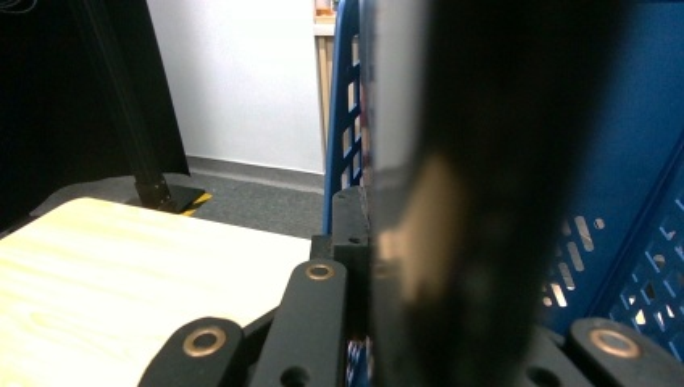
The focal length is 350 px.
Question: Is the spot at (236,289) located more distant from the camera compared to the blue perforated plastic rack at pixel (638,184)? Format: JSON
Answer: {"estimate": true}

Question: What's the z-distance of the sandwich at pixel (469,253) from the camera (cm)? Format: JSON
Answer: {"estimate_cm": null}

Question: Between the spot at (575,212) and the spot at (102,71), which is nearer the lens? Format: JSON
Answer: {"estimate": "spot at (575,212)"}

Question: If I'm looking through this camera, how far away is the spot at (131,223) (cm)? Format: JSON
Answer: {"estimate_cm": 45}

